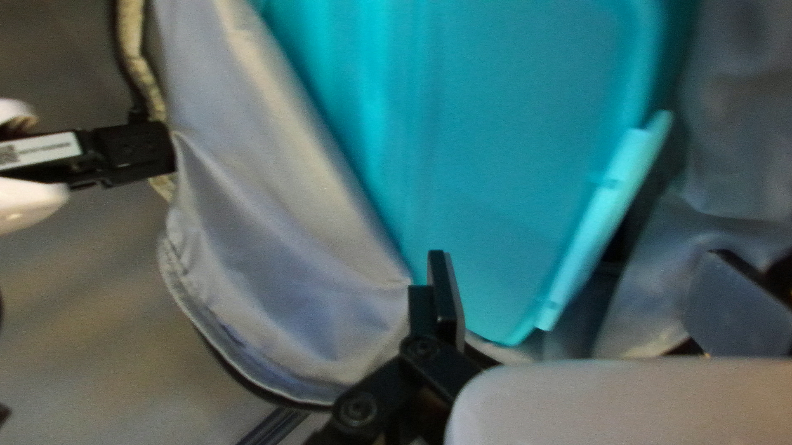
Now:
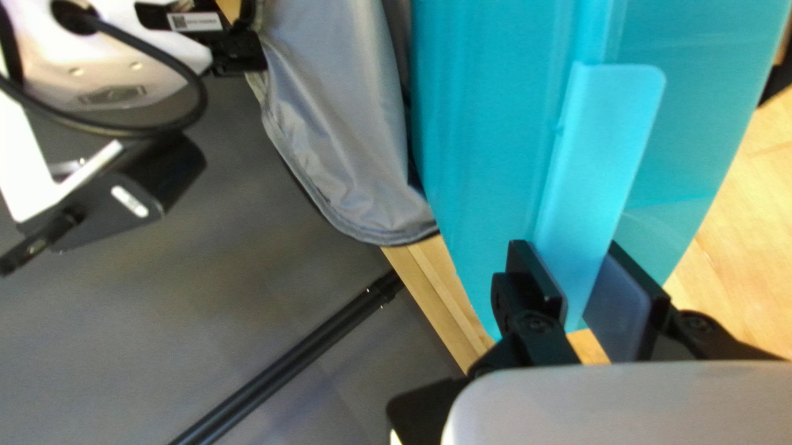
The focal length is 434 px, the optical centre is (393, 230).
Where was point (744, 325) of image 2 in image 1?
out of view
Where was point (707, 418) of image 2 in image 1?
on the gripper
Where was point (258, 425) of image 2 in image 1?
out of view
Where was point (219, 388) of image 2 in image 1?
out of view
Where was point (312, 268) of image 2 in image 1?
hidden
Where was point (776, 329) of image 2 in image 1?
out of view
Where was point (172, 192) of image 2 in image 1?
moved
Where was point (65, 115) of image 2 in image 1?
moved
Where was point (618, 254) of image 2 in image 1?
on the gripper
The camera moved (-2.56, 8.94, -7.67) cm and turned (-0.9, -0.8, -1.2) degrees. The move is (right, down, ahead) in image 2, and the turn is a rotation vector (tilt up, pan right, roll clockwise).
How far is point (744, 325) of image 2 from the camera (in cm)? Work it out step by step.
In image 1: out of view, so can't triangulate
Depth by eye: about 34.1 cm
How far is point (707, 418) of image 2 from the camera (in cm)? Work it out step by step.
In image 1: it moves with the camera, so can't triangulate
Depth by eye: about 6.8 cm
